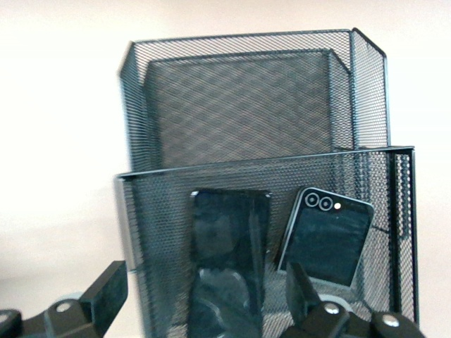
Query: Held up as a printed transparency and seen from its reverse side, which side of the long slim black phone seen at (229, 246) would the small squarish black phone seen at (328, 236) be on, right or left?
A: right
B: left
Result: B
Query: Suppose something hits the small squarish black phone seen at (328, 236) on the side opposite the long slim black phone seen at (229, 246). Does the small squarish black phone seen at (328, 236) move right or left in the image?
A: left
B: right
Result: A
